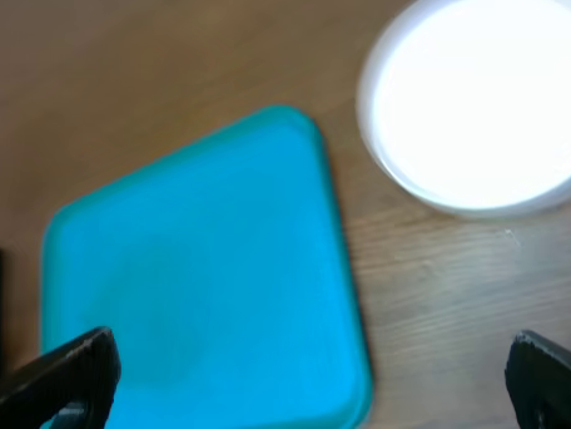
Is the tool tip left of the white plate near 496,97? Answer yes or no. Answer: Yes
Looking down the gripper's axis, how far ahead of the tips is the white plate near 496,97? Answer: 25.2 centimetres forward.
